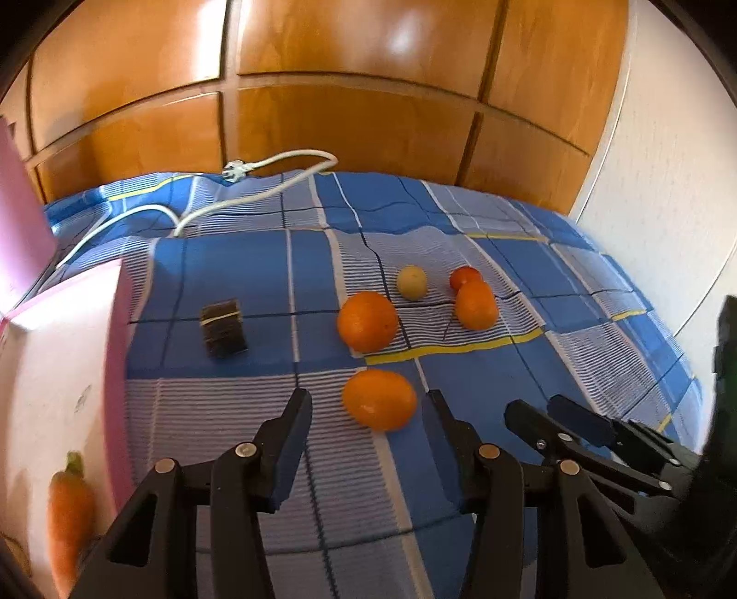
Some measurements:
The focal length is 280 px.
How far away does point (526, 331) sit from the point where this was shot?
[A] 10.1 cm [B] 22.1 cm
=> B
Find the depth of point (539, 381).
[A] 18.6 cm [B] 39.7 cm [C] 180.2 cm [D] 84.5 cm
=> A
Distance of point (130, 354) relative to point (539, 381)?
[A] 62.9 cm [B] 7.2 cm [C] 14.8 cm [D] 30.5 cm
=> D
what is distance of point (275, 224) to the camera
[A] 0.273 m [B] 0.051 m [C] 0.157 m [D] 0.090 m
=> A
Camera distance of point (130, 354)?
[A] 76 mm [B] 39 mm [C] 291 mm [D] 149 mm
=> D
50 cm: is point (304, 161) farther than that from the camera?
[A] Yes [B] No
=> B
